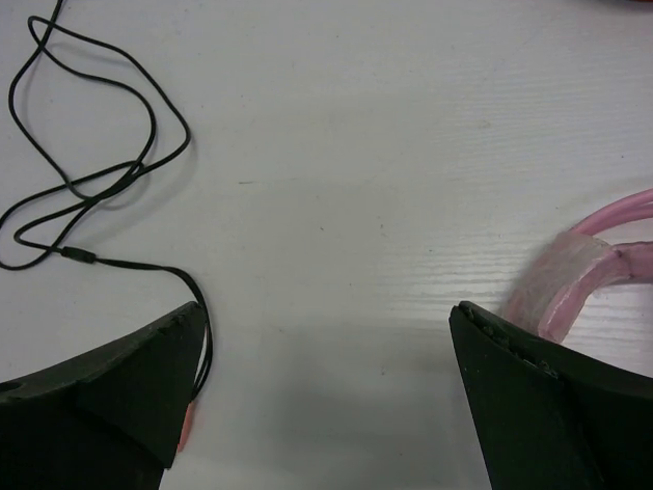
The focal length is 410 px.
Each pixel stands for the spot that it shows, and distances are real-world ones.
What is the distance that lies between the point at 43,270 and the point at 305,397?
8.80 inches

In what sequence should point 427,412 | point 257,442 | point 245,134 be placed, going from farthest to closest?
point 245,134 > point 257,442 > point 427,412

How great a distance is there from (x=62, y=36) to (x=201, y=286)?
0.261 metres

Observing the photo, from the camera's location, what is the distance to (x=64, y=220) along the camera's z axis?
30.4cm

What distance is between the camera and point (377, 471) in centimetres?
20.4

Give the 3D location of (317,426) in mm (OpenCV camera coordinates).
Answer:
(-5, 97, 218)

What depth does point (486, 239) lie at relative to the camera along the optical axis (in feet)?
0.688

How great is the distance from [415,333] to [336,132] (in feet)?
0.416

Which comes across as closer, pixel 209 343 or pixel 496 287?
pixel 496 287

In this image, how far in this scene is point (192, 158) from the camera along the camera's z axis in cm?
27.8

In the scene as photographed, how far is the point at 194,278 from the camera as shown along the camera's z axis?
0.260m

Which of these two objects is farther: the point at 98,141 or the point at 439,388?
the point at 98,141

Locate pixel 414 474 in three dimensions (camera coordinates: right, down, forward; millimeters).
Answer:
(43, 113, 198)

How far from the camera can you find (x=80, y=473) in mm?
75

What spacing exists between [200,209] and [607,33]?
253mm

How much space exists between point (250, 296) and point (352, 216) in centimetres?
7.8

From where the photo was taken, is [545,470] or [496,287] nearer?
[545,470]

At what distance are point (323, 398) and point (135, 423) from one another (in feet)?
0.453

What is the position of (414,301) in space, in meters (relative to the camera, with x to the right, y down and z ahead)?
(0.047, 0.030, 0.215)

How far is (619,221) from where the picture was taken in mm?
188

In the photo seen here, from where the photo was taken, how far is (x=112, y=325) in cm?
27.3

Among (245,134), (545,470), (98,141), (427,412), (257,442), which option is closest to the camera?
(545,470)

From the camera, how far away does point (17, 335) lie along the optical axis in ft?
0.976
